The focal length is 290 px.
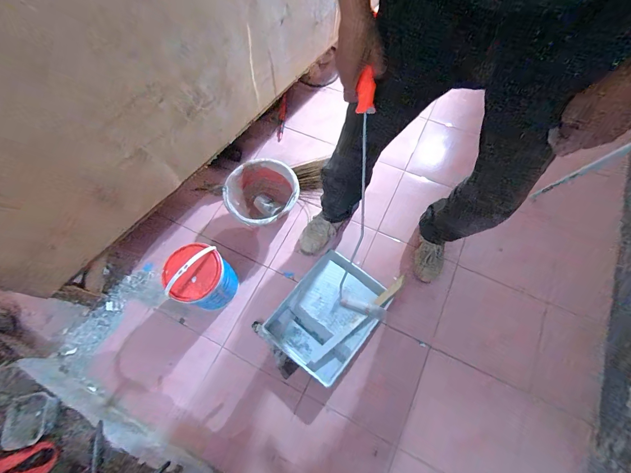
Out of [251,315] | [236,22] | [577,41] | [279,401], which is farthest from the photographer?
[251,315]

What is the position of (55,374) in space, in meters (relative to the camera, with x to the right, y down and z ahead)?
(-0.778, 0.413, 0.868)

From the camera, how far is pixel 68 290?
2.768 feet

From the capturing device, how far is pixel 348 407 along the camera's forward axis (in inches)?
34.13

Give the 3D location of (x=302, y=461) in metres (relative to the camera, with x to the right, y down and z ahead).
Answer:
(-0.034, 0.624, 0.804)

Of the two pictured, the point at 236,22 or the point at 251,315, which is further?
the point at 251,315

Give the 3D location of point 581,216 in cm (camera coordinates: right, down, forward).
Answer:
(98.7, -7.3, 107.3)

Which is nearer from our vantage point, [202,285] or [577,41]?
[577,41]

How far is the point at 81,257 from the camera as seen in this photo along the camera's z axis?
2.587 feet

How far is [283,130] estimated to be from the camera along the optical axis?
1.28 m

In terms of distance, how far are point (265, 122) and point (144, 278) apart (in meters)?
0.78

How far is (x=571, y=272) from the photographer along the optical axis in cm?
103.4

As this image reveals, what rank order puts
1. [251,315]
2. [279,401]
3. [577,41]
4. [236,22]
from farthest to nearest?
[251,315]
[279,401]
[236,22]
[577,41]

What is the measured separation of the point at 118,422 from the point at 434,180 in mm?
1275

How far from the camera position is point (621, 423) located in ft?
2.43

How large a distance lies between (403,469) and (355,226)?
756mm

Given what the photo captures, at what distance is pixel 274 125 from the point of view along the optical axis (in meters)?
1.26

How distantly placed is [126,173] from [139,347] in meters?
0.58

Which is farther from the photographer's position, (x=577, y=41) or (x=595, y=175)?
(x=595, y=175)

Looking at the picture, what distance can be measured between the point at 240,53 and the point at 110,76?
365 mm

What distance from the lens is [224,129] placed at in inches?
37.14

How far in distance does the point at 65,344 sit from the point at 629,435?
1.58 metres

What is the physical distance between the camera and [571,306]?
0.99 meters
